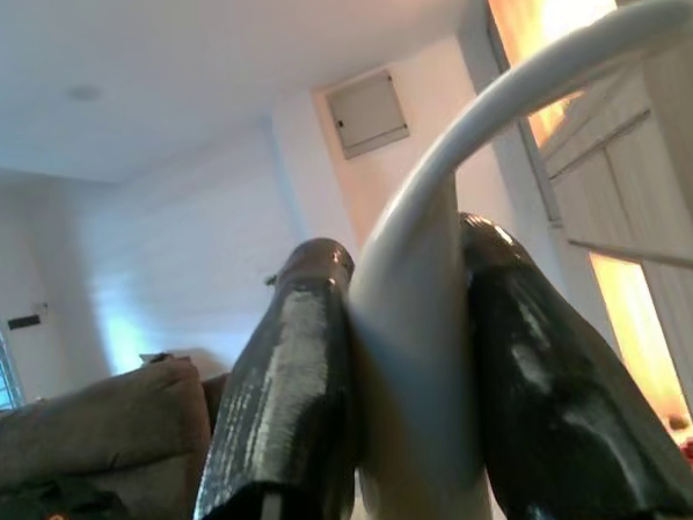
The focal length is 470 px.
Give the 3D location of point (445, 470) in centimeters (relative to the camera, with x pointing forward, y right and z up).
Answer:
(6.9, 1.5, -3.1)

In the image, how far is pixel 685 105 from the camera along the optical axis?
34.39 inches

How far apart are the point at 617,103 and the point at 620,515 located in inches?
46.77

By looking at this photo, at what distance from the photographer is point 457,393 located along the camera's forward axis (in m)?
0.07

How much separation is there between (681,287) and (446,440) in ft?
3.91

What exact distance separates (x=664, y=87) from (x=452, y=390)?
105.8 cm

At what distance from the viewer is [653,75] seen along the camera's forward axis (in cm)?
88.4

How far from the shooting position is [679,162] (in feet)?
2.89

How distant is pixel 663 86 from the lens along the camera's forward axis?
0.88m

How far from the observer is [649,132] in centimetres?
92.4

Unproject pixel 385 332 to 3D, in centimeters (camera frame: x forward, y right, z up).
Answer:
(6.8, 0.6, -1.0)

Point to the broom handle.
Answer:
(439, 255)

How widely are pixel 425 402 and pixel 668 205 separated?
109.6 cm

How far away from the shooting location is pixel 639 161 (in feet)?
3.36

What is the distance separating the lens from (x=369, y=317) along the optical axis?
69mm
